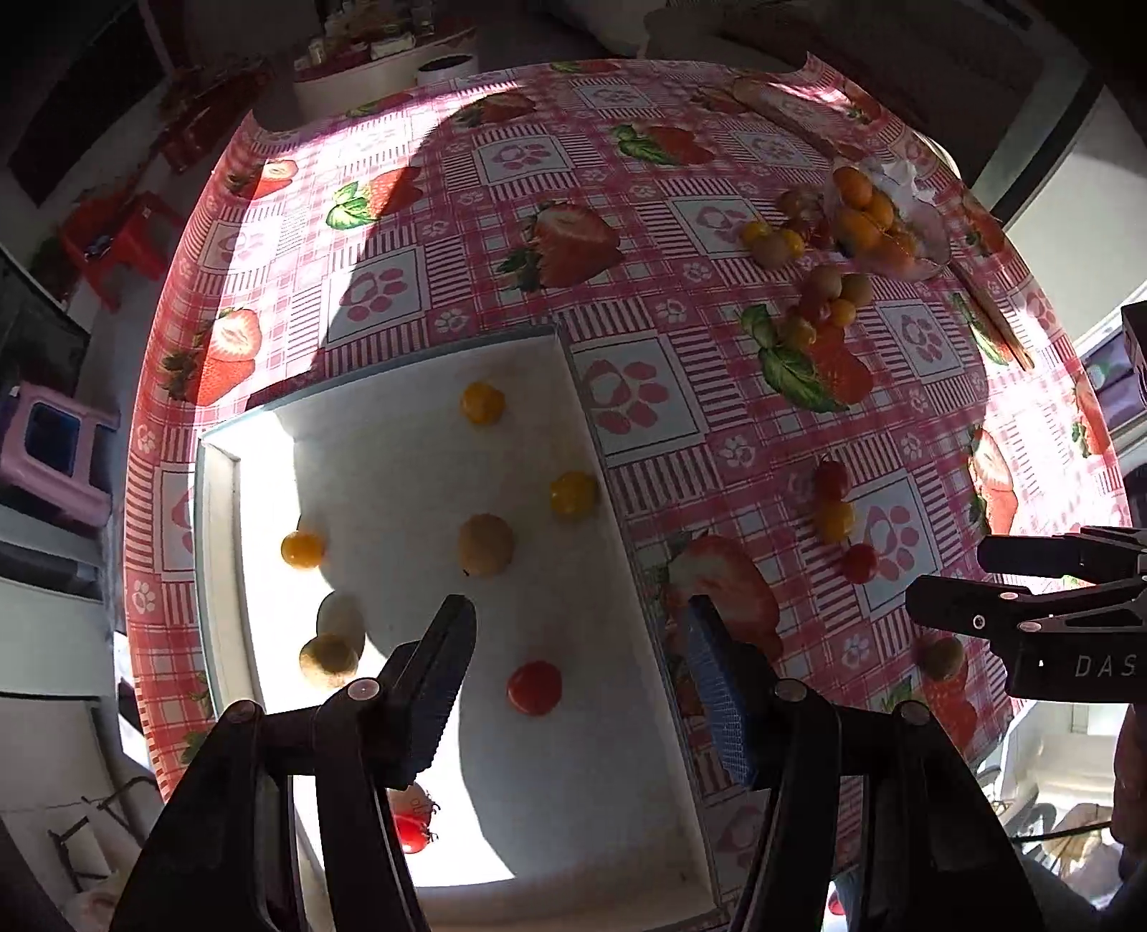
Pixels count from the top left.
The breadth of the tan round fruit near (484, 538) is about 0.9 in.
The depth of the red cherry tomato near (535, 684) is 6.5 in.
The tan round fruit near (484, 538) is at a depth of 7.0 in.
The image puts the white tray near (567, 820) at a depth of 6.4 in.
